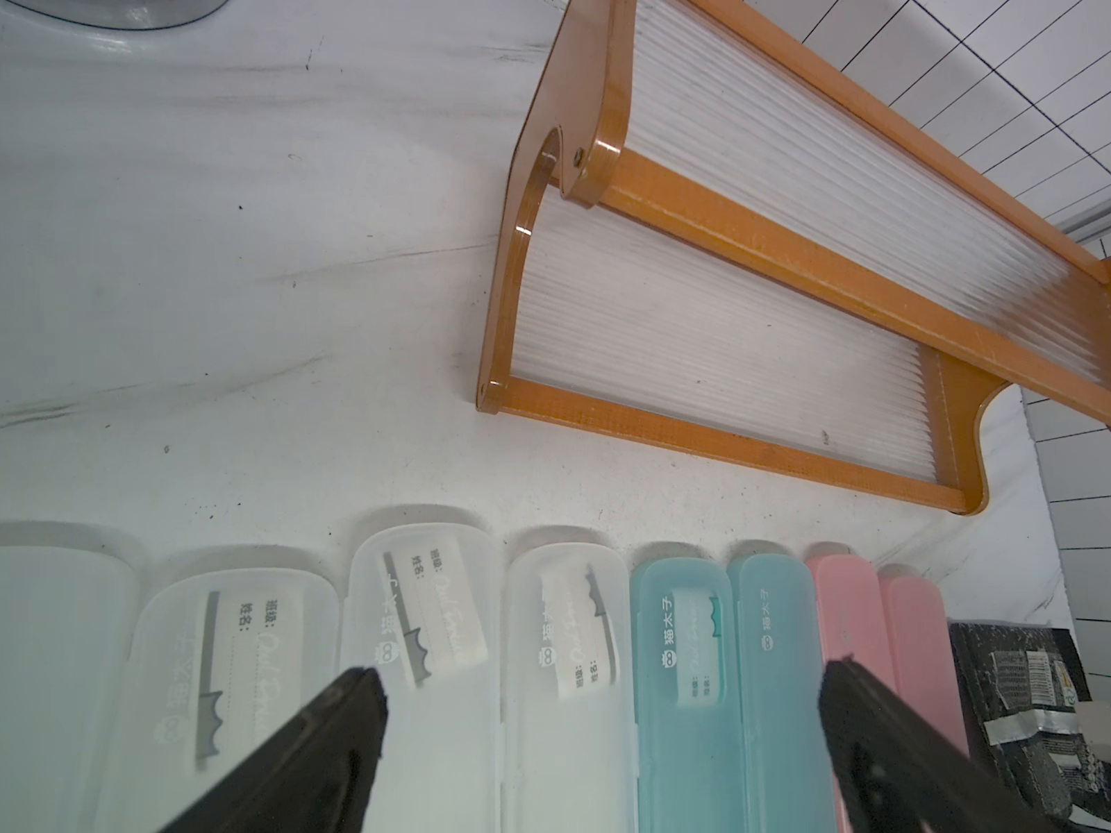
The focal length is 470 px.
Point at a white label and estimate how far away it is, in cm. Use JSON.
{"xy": [577, 629], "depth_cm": 28.2}
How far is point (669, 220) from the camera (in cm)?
18.3
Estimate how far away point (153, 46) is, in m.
0.254
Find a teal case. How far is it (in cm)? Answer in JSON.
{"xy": [693, 788], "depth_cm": 28.1}
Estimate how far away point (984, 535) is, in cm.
50.9
